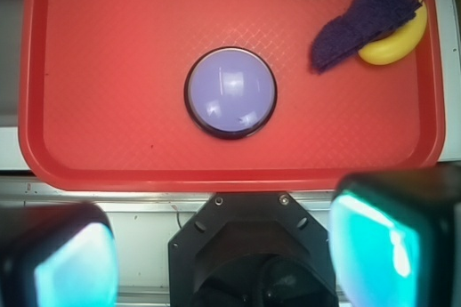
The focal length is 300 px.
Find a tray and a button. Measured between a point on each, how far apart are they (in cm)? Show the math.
Tray: pixel (117, 4), depth ≈ 29.0 cm
Button: pixel (230, 91), depth ≈ 25.4 cm
Offset across the image ≈ 14.4 cm
Depth offset = 29.0 - 25.4 = 3.6 cm
Straight-line distance = √(offset across the image² + depth offset²) = √(14.4² + 3.6²) = 14.8 cm
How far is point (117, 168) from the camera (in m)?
0.28
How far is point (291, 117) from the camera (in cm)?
28.8
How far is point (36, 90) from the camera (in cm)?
27.7
